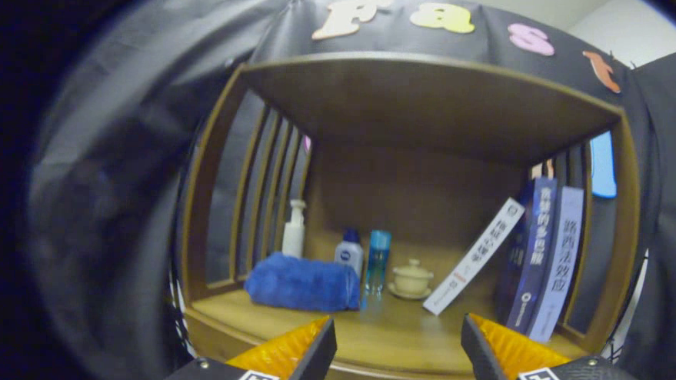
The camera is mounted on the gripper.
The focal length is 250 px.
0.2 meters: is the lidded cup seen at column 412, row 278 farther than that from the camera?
Yes.
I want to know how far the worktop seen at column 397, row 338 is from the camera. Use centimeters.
Maybe 26.0 centimeters.
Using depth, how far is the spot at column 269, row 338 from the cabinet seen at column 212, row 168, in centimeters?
Estimated: 25.2 centimeters.
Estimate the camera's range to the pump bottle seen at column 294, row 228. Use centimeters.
The depth is 51.2 centimeters.
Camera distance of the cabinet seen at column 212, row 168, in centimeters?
31.4 centimeters or so.
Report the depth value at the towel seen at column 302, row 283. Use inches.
Close to 13.0 inches.
